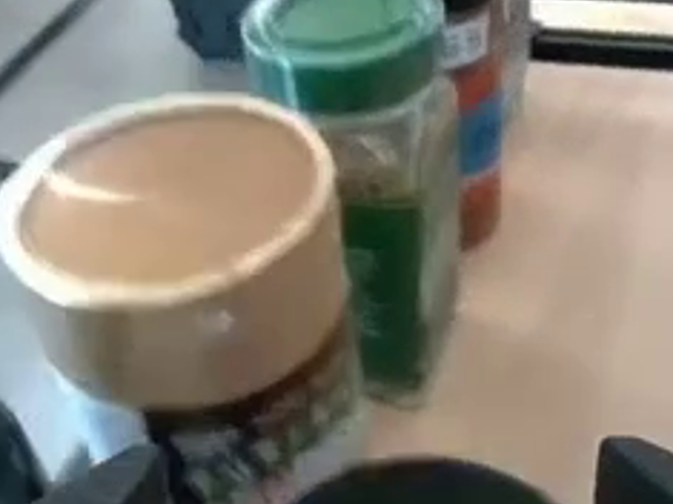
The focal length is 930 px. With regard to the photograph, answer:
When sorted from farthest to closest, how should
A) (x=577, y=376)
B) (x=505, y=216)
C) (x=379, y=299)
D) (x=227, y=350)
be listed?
(x=505, y=216) → (x=577, y=376) → (x=379, y=299) → (x=227, y=350)

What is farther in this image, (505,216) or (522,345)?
(505,216)

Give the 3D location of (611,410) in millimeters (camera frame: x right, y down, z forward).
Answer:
(73, 43, 247)

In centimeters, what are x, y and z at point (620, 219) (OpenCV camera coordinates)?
(9.1, -1.0, 30.5)

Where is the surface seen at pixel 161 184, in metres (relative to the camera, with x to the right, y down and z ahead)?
(-0.030, -0.011, 0.158)

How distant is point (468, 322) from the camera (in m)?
0.277

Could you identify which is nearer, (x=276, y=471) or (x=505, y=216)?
(x=276, y=471)

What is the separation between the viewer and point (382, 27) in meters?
0.209

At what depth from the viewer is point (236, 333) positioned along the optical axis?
14.5cm

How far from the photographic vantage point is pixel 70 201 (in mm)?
158

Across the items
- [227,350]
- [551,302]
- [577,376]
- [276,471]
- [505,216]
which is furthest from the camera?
[505,216]

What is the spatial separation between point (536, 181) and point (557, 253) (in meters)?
0.038

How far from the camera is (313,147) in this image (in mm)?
161

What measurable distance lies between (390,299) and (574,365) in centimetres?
6.3

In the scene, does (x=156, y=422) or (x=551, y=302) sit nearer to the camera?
(x=156, y=422)

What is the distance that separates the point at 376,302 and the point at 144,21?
232.4 cm

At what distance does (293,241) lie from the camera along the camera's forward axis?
0.474 ft

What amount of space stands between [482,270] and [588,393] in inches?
2.26

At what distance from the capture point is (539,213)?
1.022 feet

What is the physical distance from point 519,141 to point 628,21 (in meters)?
0.368

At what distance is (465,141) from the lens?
0.899ft

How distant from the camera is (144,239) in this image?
14.9 centimetres

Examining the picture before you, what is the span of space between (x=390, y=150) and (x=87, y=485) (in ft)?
0.445
